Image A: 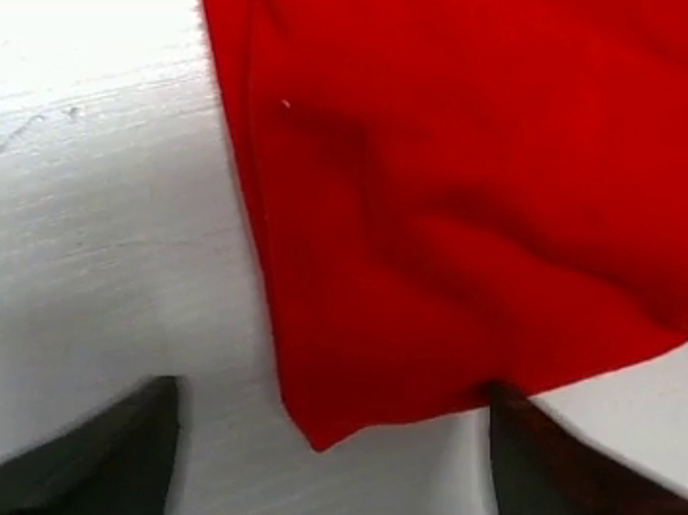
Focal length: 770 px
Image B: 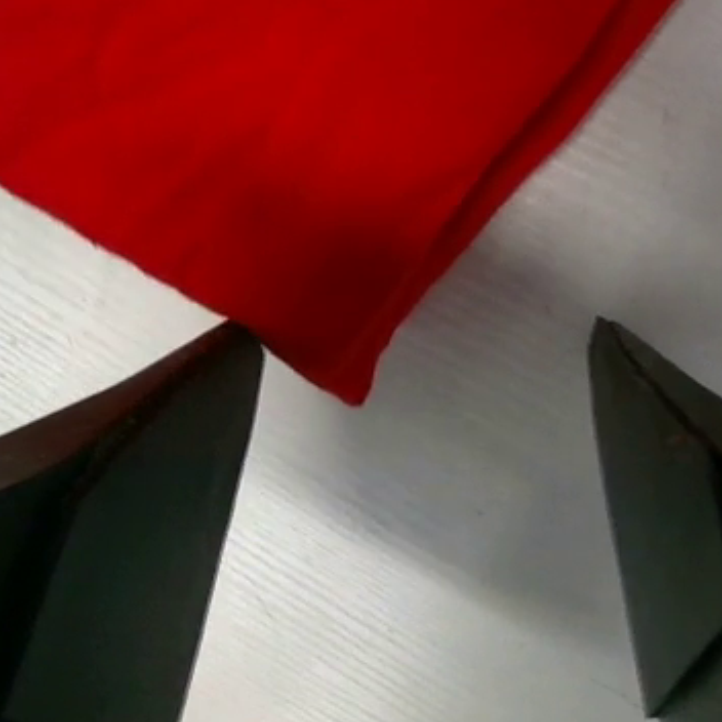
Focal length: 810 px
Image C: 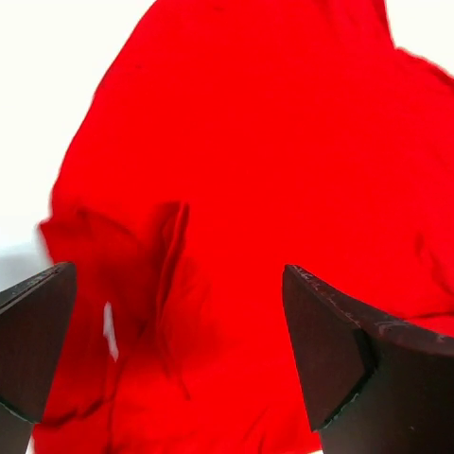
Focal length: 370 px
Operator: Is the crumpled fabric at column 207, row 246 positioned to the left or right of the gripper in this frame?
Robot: Right.
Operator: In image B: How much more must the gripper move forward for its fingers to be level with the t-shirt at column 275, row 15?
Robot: 3.7 centimetres.
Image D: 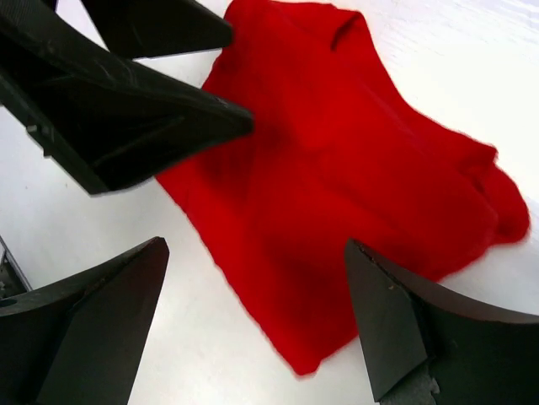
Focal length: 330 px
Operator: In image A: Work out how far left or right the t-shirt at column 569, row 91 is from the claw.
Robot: Right 4.6 centimetres.
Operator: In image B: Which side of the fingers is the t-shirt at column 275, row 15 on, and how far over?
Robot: Left 2.5 centimetres.
